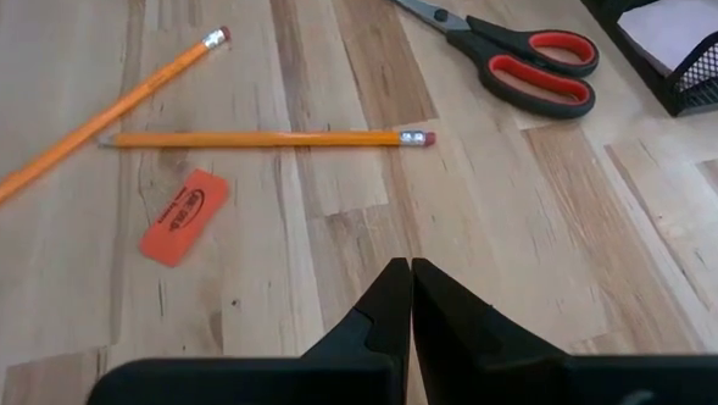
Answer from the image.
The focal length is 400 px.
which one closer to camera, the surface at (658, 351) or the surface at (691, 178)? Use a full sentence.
Between the surface at (691, 178) and the surface at (658, 351), the nearer to the camera turns out to be the surface at (658, 351).

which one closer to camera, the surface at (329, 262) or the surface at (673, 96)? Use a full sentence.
Between the surface at (673, 96) and the surface at (329, 262), the nearer to the camera turns out to be the surface at (329, 262).

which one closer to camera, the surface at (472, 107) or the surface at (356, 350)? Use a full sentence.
Between the surface at (356, 350) and the surface at (472, 107), the nearer to the camera turns out to be the surface at (356, 350).

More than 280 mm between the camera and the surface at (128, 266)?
No.

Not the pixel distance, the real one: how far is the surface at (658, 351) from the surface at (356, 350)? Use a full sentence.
The distance separating the surface at (658, 351) and the surface at (356, 350) is roughly 178 mm.

